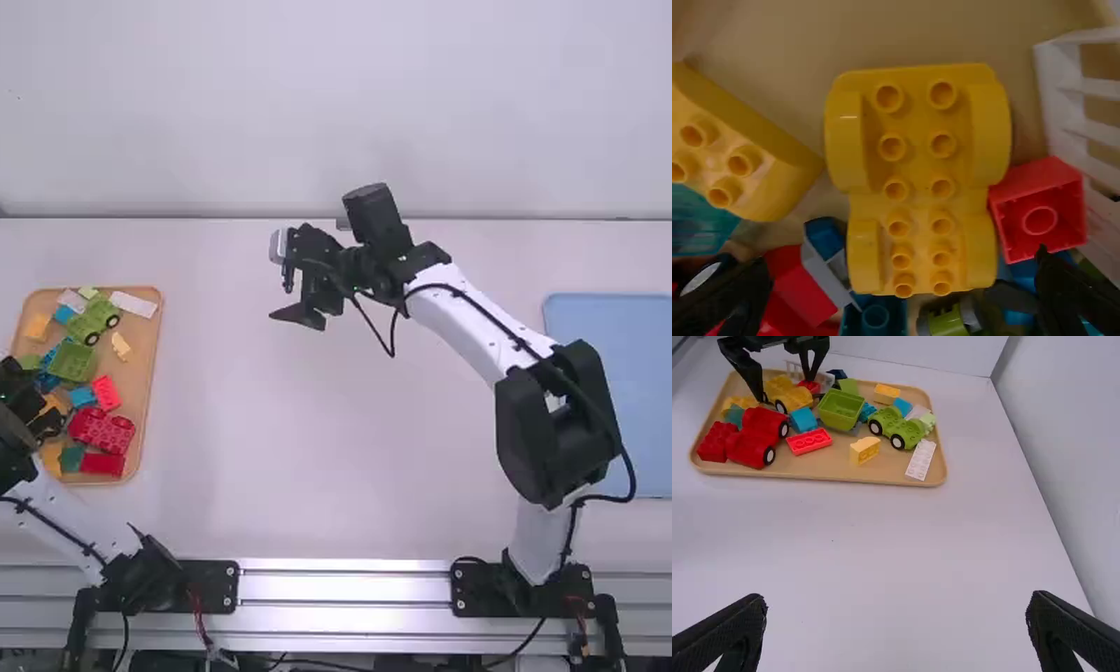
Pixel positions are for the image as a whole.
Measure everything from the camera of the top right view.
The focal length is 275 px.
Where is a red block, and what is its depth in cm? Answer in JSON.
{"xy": [1039, 213], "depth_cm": 10.8}
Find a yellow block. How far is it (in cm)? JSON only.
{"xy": [735, 155], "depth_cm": 9.0}
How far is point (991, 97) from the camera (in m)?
0.081
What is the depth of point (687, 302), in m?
0.064
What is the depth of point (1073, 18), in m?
0.094
